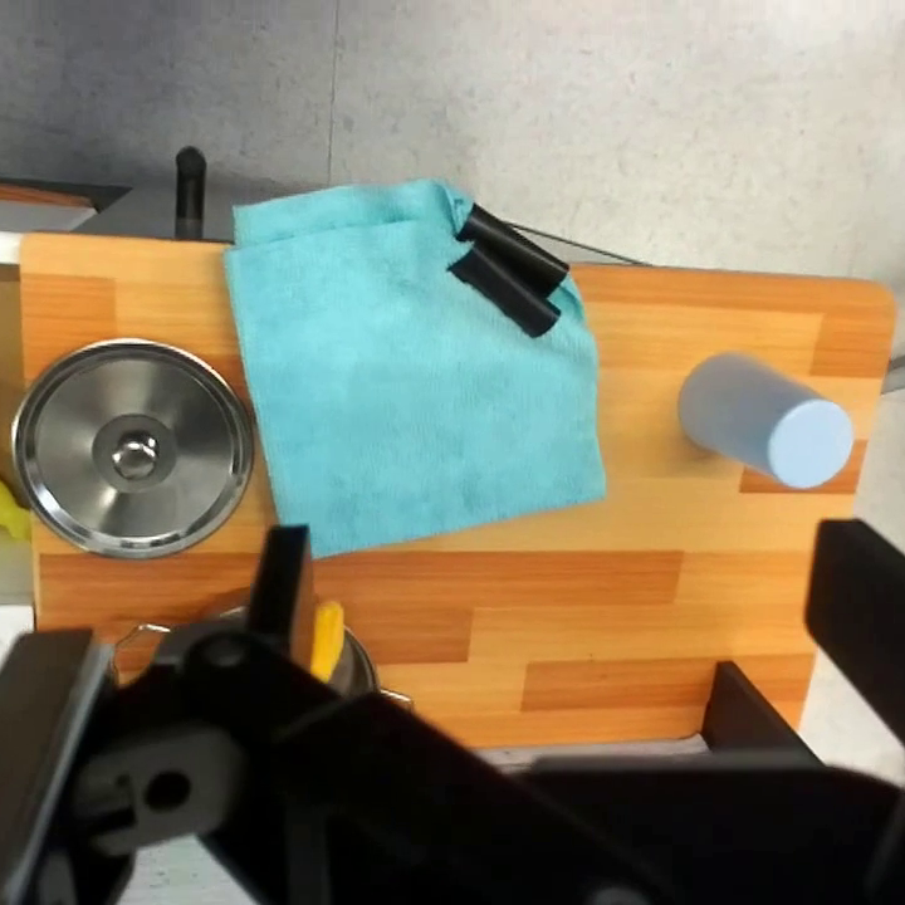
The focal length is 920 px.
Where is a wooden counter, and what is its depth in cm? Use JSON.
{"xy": [586, 591], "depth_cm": 48.3}
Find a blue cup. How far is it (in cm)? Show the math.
Position in the image: (757, 422)
Edge pixels: (684, 381), (845, 462)
Span in the image = √((845 - 684)² + (462 - 381)²) = 180 px
True span ≈ 8.1 cm
Distance from the camera = focal length × true span / span in the image = 920 × 8.1 / 180 = 41.4 cm
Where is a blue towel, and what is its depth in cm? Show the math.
Position in the image: (424, 390)
Edge pixels: (385, 186), (454, 531)
Span in the image = √((454 - 385)² + (531 - 186)²) = 352 px
True span ≈ 16.3 cm
Distance from the camera = focal length × true span / span in the image = 920 × 16.3 / 352 = 42.6 cm
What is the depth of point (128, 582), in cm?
43.1
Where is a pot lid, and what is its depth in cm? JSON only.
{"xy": [135, 449], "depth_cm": 40.5}
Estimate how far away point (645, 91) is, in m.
0.97
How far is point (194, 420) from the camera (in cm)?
40.7
